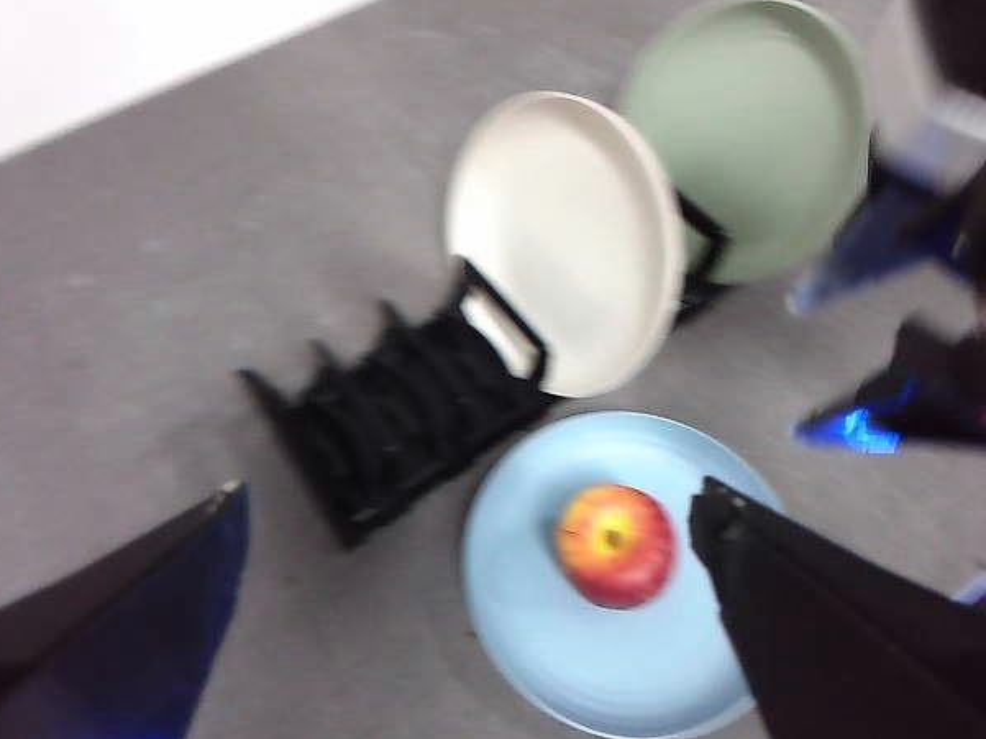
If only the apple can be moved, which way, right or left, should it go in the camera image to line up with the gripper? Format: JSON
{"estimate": "left"}
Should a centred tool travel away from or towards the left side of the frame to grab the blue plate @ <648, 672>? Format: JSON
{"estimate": "away from"}
